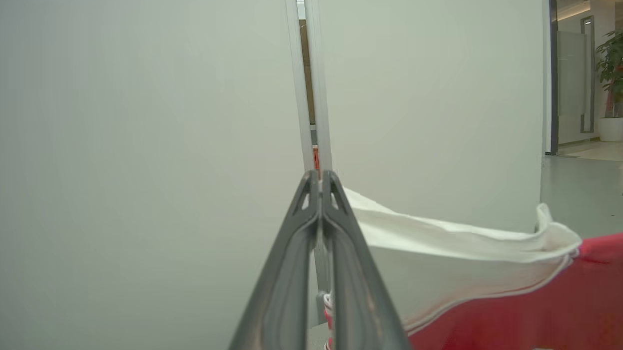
### From the camera's point of view, is the surface at (242, 250) more than 30 centimetres away?
yes

### From the camera's point of view, is the surface at (187, 287) more than 30 centimetres away?
yes

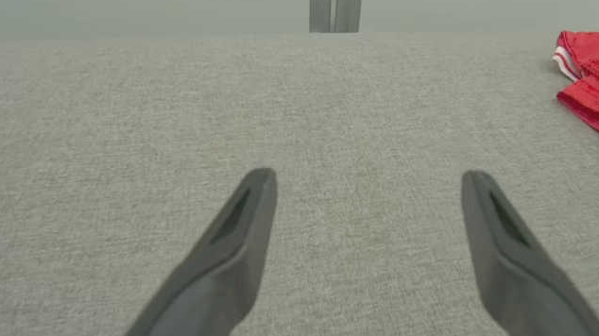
### From the camera's point of view, is the surface at (467, 136) more than 20 centimetres away?
yes

### From the camera's point of view, is the surface at (463, 21) more than 100 centimetres away?
no

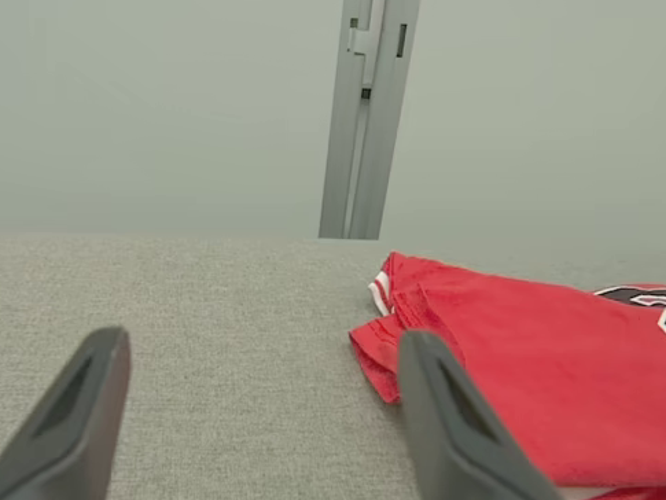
### From the camera's point of view, is the surface at (305, 308) more than 20 centimetres away?
yes

### From the camera's point of view, is the surface at (659, 407) more than 40 centimetres away?
no

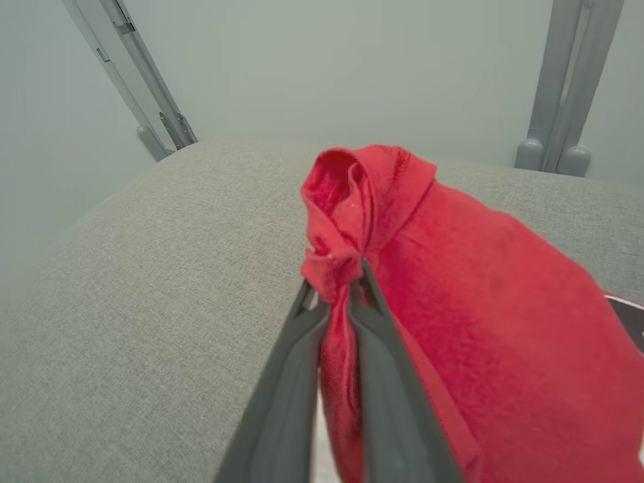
### From the camera's point of view, is the surface at (7, 85) more than 40 centimetres away?
yes

### From the camera's point of view, is the surface at (457, 111) more than 100 centimetres away?
no

